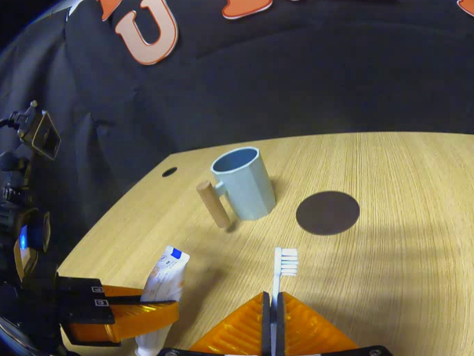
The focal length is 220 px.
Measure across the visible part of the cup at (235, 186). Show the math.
True size ≈ 9.5 cm
Opposite edges: (201, 199), (267, 176)
Apparent size = √((267 - 201)² + (199 - 176)²) = 70 px
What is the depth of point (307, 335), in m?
0.09
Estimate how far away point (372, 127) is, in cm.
44.0
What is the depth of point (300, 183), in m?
0.36
